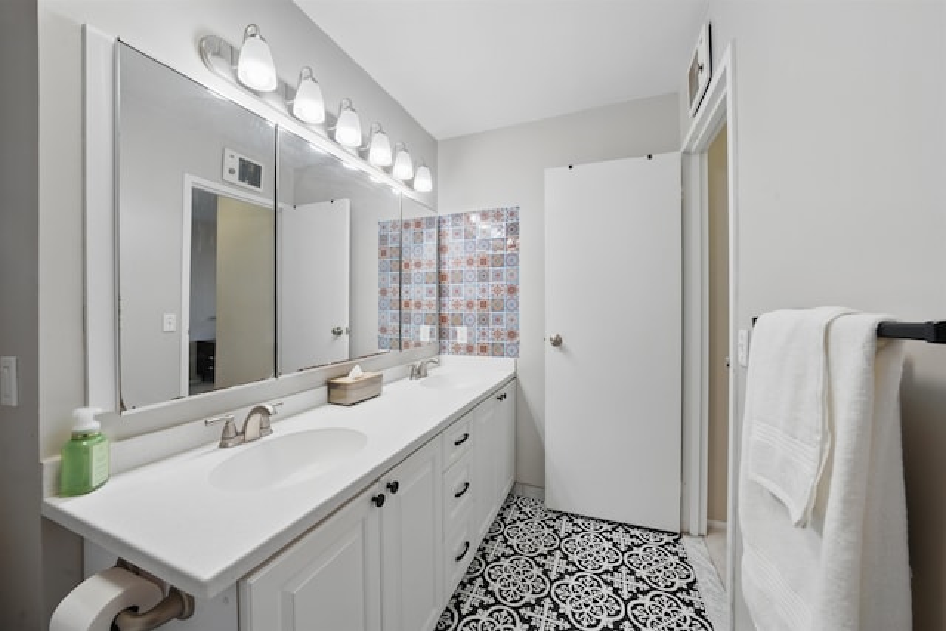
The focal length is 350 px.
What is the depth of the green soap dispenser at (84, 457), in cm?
78.4
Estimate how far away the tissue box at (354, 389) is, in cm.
151.6
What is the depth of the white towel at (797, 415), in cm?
61.3
